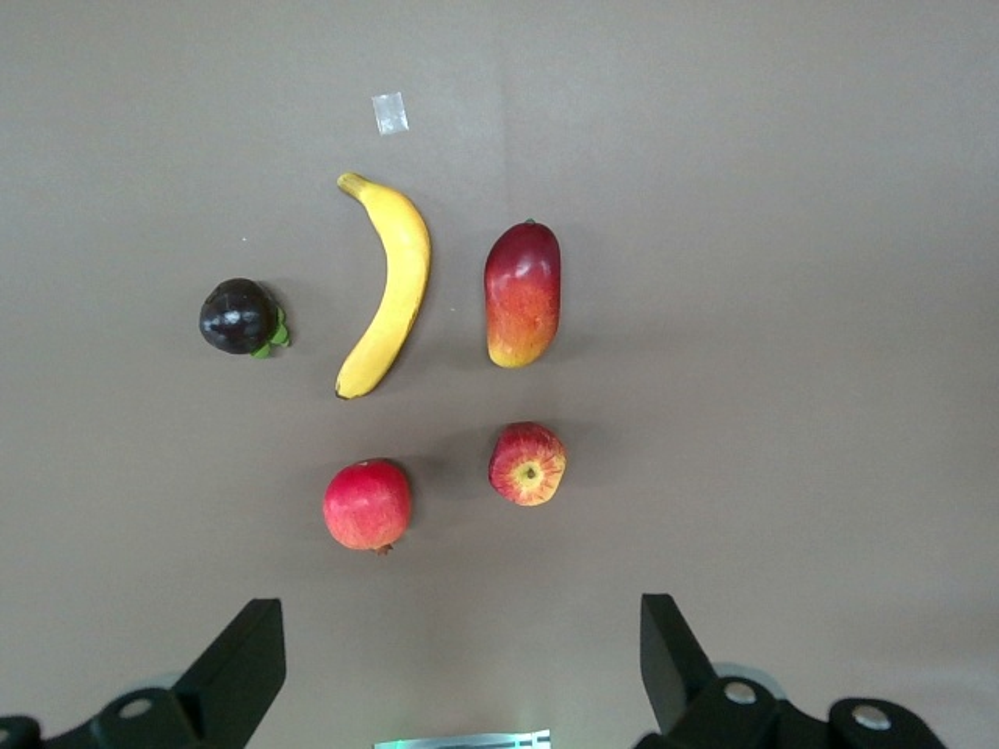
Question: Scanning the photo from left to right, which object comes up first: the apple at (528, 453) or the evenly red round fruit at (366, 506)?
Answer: the evenly red round fruit

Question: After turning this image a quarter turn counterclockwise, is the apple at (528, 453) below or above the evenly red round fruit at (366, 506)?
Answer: above

